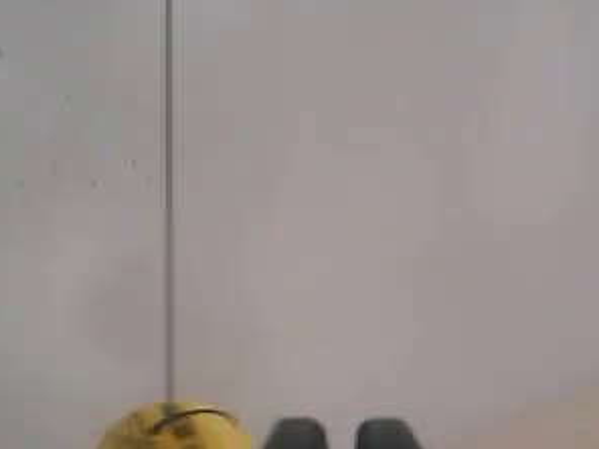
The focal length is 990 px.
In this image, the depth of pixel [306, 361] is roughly 59.8 centimeters.
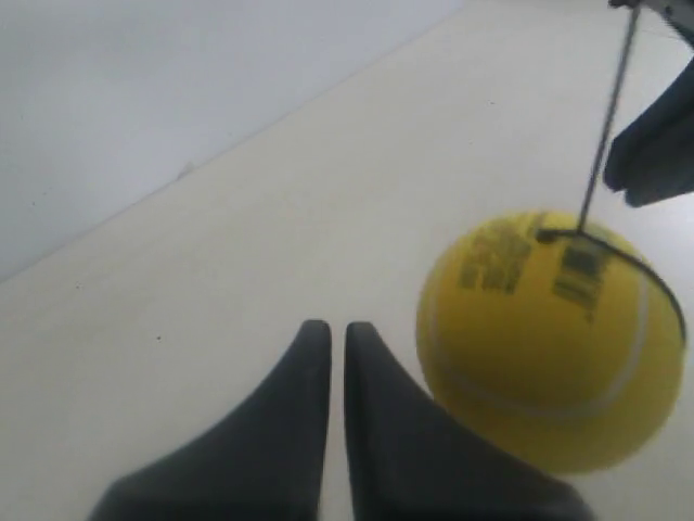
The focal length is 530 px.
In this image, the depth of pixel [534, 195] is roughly 45.8 centimeters.
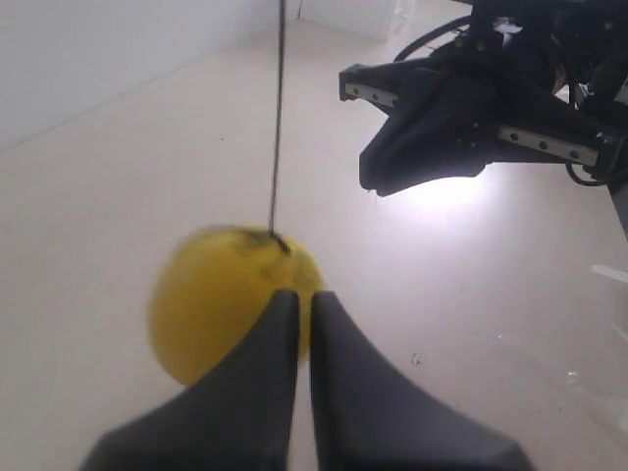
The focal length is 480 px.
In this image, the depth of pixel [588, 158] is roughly 23.0 centimeters.
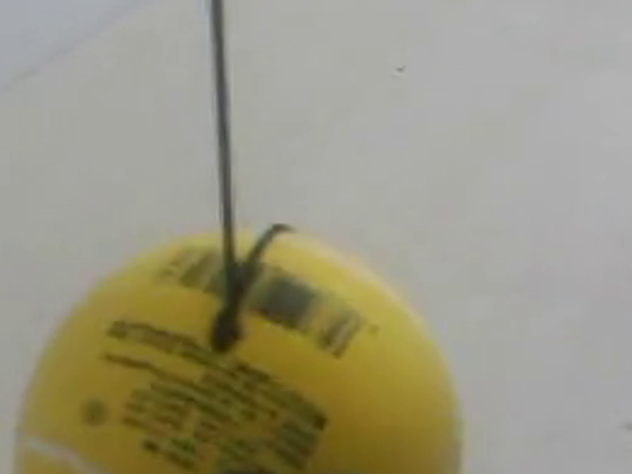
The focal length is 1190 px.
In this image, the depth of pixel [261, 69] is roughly 61.6 centimeters.
